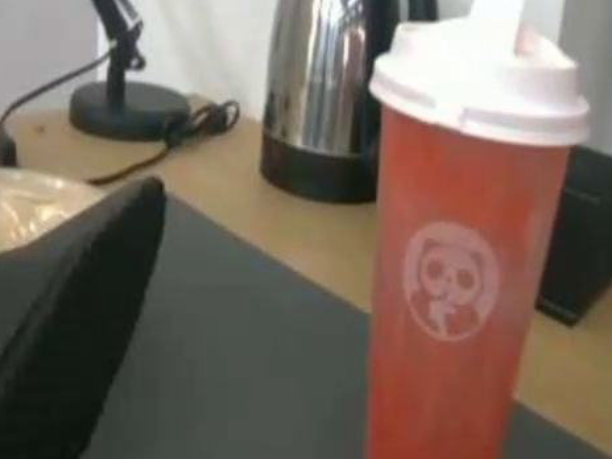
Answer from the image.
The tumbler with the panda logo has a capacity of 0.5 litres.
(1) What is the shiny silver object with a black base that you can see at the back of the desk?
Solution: It looks like an electric kettle.
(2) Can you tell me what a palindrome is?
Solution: A palindrome is a word or phrase that reads the same forwards and backwards.
(3) Say whether the cup at (462, 292) sits closer to the lens than the point at (581, 268) does.
Solution: Yes
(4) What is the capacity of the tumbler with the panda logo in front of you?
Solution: 0.5 litres
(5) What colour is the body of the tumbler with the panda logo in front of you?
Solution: The tumbler's body is red.
(6) Estimate depth: the point at (359, 377). [meters]
Solution: 0.433
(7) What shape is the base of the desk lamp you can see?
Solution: The lamp's base is a round disc.
